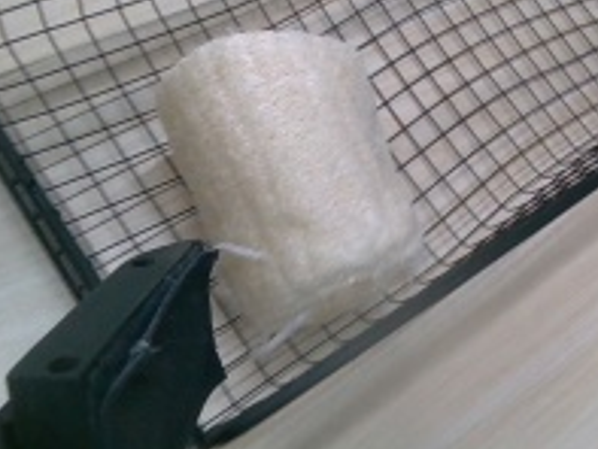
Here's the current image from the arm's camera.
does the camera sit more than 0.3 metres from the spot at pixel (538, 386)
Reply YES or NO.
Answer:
NO
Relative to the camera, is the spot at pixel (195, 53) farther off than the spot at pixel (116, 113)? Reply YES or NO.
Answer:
NO
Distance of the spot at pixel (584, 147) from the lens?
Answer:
around 0.286 metres
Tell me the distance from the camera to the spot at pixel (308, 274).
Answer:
around 0.175 metres
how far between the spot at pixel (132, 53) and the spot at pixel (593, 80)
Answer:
around 0.207 metres
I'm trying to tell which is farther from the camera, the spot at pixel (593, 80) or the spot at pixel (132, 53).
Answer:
the spot at pixel (593, 80)
